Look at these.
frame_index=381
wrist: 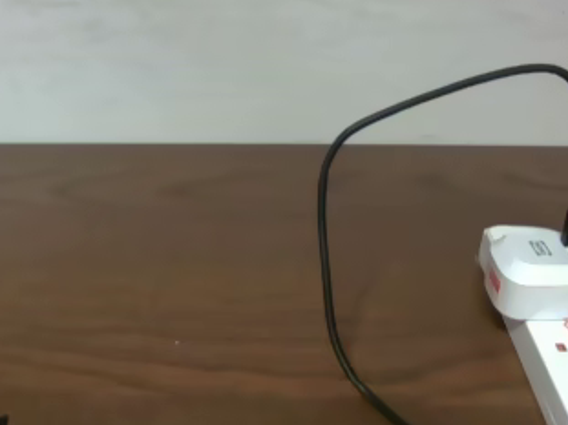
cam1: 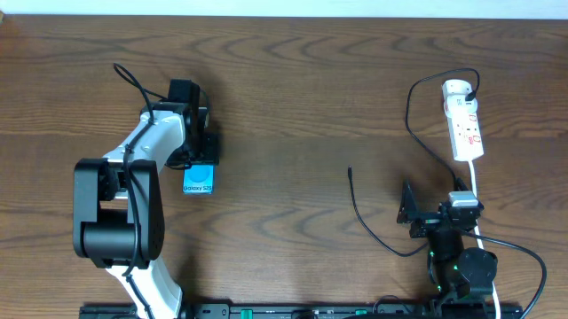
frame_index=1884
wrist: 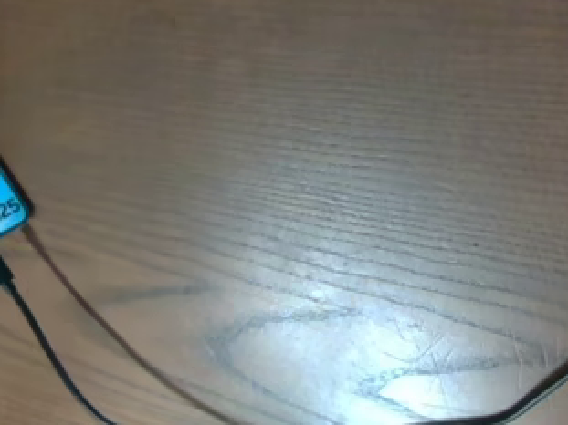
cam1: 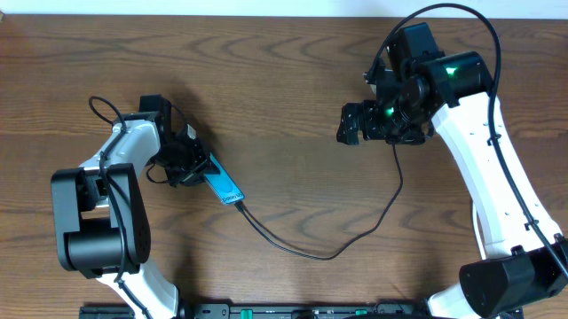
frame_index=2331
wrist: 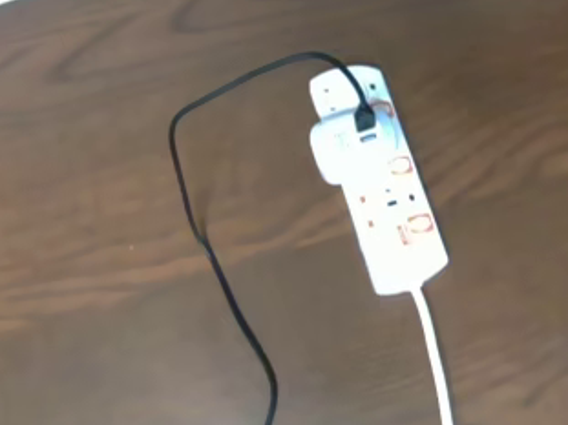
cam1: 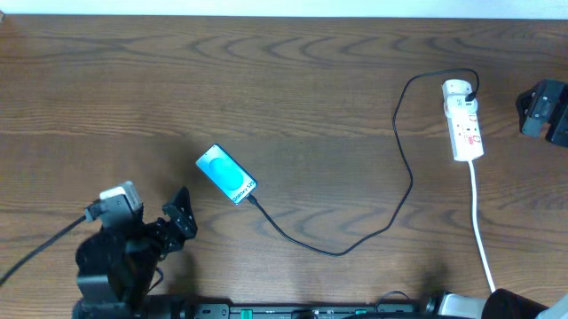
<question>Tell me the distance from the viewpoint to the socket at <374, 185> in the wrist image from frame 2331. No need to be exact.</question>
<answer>approximately 0.51 metres</answer>
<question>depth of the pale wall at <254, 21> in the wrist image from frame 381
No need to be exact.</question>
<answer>approximately 0.56 metres</answer>
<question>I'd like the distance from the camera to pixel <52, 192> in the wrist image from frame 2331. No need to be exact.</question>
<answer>approximately 0.58 metres</answer>
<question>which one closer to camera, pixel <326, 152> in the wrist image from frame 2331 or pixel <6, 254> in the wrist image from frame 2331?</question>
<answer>pixel <326, 152> in the wrist image from frame 2331</answer>
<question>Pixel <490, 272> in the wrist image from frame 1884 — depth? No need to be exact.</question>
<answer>approximately 0.29 metres</answer>
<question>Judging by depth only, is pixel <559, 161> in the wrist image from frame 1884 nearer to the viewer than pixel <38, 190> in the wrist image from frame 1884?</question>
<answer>yes</answer>
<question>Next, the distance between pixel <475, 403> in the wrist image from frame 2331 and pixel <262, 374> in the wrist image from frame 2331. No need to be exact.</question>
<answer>approximately 0.18 metres</answer>
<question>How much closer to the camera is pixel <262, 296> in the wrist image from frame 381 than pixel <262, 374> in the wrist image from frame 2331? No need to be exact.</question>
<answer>0.11 metres</answer>
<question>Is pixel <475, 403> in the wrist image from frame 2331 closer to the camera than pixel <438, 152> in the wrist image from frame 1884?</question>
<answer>no</answer>
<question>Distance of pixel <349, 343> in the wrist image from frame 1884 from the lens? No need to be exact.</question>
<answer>approximately 0.33 metres</answer>
